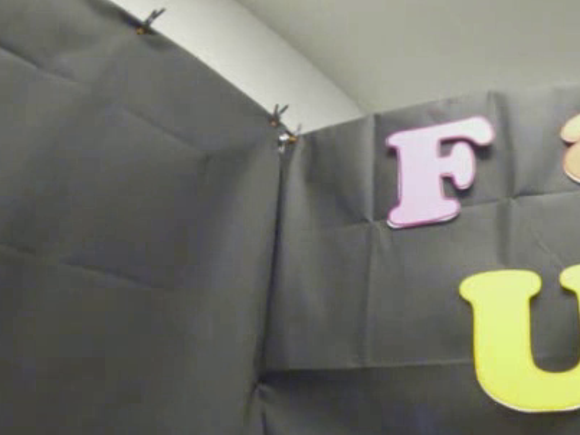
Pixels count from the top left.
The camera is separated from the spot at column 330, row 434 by 37.2 inches.
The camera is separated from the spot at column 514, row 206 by 38.4 inches.
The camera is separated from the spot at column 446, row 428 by 31.3 inches.
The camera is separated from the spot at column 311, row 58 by 128.1 inches.
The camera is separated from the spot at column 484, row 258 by 37.5 inches.
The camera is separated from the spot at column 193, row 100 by 48.4 inches.
